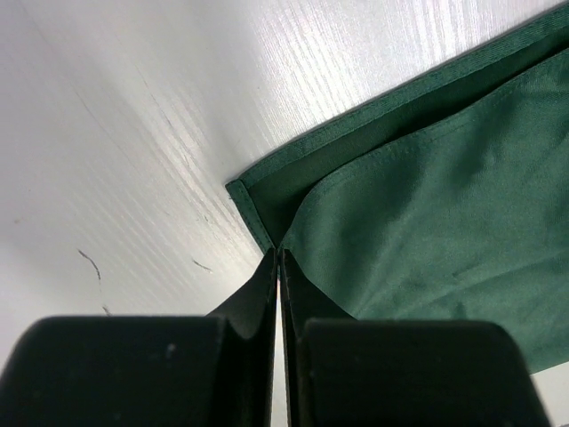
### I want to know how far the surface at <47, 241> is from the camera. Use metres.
around 0.164 m

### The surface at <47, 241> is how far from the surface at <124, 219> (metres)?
around 0.039 m

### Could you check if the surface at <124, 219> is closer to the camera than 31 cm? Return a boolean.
true

